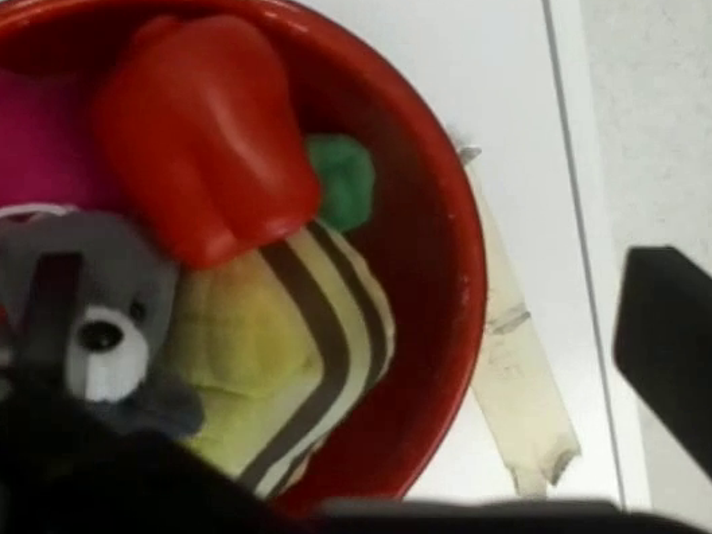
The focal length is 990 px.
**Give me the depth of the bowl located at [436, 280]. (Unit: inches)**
approx. 9.6 inches

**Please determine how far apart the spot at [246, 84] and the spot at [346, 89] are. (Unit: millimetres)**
approx. 38 millimetres

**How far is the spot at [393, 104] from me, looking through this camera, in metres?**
approx. 0.217 metres

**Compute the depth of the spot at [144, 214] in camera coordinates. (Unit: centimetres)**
approx. 19.6 centimetres

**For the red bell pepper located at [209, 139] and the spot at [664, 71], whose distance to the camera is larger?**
the spot at [664, 71]

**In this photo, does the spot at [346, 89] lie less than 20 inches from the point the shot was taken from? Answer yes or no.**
yes

